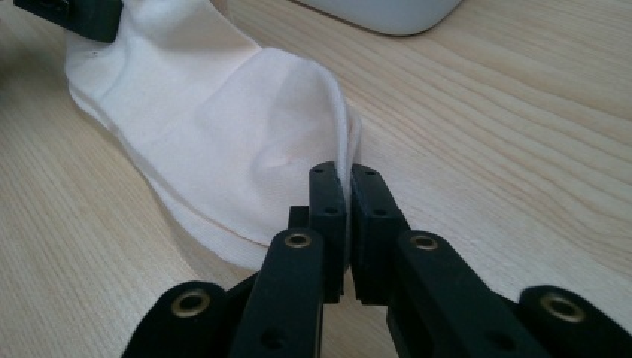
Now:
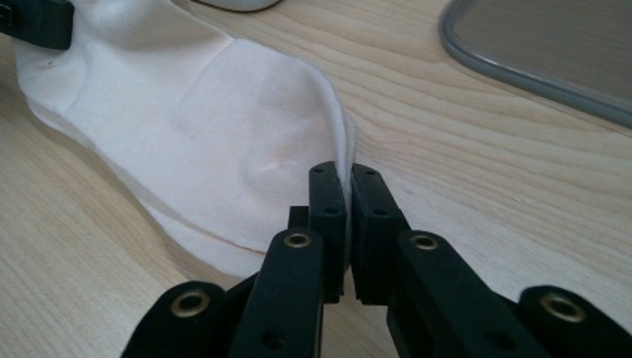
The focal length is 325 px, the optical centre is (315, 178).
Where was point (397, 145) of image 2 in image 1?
[622, 240]
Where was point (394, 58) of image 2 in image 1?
[593, 117]
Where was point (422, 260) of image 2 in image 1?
on the gripper
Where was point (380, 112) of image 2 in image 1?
[589, 190]
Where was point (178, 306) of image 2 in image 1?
on the gripper
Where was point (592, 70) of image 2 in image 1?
out of view
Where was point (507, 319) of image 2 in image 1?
on the gripper
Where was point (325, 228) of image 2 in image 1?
on the gripper
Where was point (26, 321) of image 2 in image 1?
out of view
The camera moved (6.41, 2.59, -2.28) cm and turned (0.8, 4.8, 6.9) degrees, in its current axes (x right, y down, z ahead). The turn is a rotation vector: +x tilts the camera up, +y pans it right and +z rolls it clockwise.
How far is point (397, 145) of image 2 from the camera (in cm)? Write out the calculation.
In image 1: (622, 240)
Lens distortion: small
Corrected for the turn = (622, 240) rotated by (-0.8, -4.8, -6.9) degrees = (580, 207)
Disparity in x = 580 - 397 = 183 px
Pixels from centre = 580 - 315 = 265 px
Depth = (focal length × move right - pixels from centre × move ahead) / disparity = (325 × 6.41 - 265 × (-2.28)) / 183 = (2083.25 - (-604.2)) / 183 = 2687.45 / 183 = 14.7 cm
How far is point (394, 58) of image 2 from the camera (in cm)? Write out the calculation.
In image 1: (593, 117)
Lens distortion: small
Corrected for the turn = (593, 117) rotated by (-0.8, -4.8, -6.9) degrees = (540, 96)
Disparity in x = 540 - 394 = 146 px
Pixels from centre = 540 - 315 = 225 px
Depth = (focal length × move right - pixels from centre × move ahead) / disparity = (325 × 6.41 - 225 × (-2.28)) / 146 = (2083.25 - (-513)) / 146 = 2596.25 / 146 = 17.8 cm
